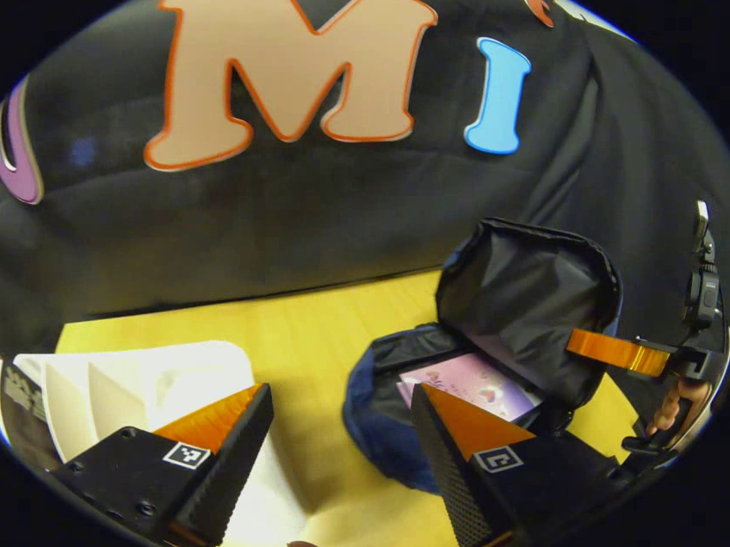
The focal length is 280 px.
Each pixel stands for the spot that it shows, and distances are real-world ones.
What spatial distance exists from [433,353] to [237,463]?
339 millimetres

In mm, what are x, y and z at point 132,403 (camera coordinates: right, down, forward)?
(-289, 188, 214)

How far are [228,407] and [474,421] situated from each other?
11.2 cm

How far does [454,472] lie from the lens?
6.7 centimetres

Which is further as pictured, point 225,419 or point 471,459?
point 225,419

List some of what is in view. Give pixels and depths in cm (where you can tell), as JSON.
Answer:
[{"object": "white bookshelf", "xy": [141, 388]}, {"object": "book", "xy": [477, 384], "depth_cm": 34.0}]

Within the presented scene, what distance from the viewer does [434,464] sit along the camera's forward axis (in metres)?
0.089

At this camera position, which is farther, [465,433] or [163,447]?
[465,433]

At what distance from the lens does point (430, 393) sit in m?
0.128

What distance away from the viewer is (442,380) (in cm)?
34.7

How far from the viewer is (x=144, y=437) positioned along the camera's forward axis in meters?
0.055

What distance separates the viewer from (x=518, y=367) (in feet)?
0.952

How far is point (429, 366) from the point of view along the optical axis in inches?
14.42

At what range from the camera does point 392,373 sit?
1.176 ft

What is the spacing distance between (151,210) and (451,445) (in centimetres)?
38.9

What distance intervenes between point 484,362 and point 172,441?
0.404 meters

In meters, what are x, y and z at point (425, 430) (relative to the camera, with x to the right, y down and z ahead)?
(0.031, 0.086, 0.111)
